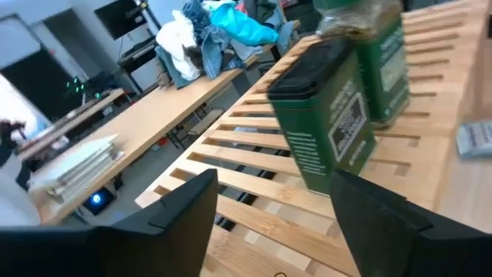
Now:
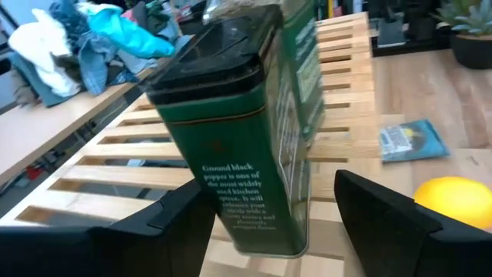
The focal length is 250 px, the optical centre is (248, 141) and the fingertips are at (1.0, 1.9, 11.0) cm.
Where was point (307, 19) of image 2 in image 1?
[393, 30]
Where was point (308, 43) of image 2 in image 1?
[393, 47]
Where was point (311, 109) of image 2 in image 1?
[393, 97]
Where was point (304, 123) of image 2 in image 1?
[384, 107]
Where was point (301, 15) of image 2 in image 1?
[389, 28]
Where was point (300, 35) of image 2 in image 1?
[386, 43]
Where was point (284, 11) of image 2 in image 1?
[373, 29]
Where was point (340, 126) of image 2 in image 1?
[423, 111]
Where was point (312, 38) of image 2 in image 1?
[398, 43]
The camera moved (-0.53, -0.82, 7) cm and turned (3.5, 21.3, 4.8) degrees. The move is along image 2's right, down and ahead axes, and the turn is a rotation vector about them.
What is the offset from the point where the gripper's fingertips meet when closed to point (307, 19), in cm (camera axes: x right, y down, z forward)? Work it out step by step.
In image 1: (393, 30)
Lens distortion: small
Without the rotation = (393, 30) rotated by (-3.5, -21.3, -4.8) degrees = (278, 53)
Shift in y = 53 - 19 = 34 px
Pixels from centre = 53 - 141 = -88 px
Depth = (focal length * move down - pixels from centre * move ahead) / shift = (250 * (-0.82) - (-88) * 7) / 34 = (-205 - (-616)) / 34 = 411 / 34 = 12.1 cm
Right of the camera = (x - centre x) * depth / focal length = (307 - 248) * 12.1 / 250 = 2.9 cm
Down from the camera = (y - centre y) * depth / focal length = (19 - 141) * 12.1 / 250 = -5.9 cm
Offset = (right, down, depth) - fingertips = (2.9, -5.9, 12.1) - (1.0, 1.9, 11.0) = (1.9, -7.8, 1.1) cm
Would the fingertips close on that exact spot? no
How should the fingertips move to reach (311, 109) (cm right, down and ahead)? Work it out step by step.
In image 1: (393, 97)
Lens distortion: small, but the shift is too small to rely on once the turn is undone
Estimated depth: about 14.8 cm
Right of the camera = (x - centre x) * depth / focal length = (311 - 248) * 14.8 / 250 = 3.7 cm
Down from the camera = (y - centre y) * depth / focal length = (109 - 141) * 14.8 / 250 = -1.9 cm
Offset = (right, down, depth) - fingertips = (3.7, -1.9, 14.8) - (1.0, 1.9, 11.0) = (2.7, -3.8, 3.8) cm
Would the fingertips close on that exact spot? no
